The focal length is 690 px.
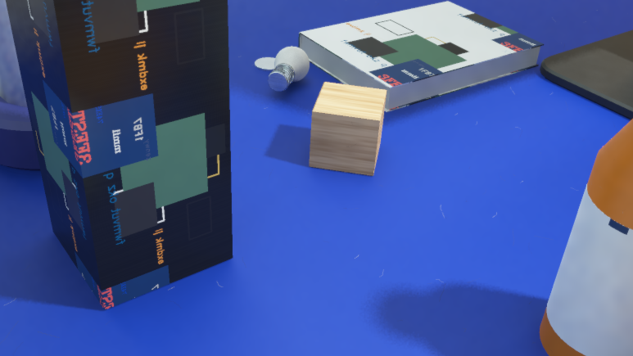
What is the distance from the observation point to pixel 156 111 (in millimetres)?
298

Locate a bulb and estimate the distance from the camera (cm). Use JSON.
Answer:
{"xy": [288, 68], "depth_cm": 53.0}

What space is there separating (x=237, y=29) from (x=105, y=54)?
0.38m

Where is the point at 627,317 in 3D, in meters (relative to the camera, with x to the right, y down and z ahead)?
(0.132, 0.059, 0.288)

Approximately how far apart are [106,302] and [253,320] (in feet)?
0.23

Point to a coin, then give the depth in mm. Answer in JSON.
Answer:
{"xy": [265, 64], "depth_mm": 578}

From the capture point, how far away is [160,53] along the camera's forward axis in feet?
0.94

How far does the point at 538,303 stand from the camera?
1.168 ft

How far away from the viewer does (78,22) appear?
10.19 inches

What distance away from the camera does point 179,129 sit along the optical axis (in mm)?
310

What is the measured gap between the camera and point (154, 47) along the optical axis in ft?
0.93

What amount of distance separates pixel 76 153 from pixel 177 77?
5.3cm

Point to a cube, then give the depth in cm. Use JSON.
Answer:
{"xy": [346, 128], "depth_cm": 43.1}

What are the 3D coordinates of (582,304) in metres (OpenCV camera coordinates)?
(0.116, 0.055, 0.298)

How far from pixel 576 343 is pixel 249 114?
28.8 cm

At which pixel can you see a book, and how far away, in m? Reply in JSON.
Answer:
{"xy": [419, 52], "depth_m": 0.568}

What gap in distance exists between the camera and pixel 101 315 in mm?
333

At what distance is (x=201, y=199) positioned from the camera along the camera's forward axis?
33.8 cm
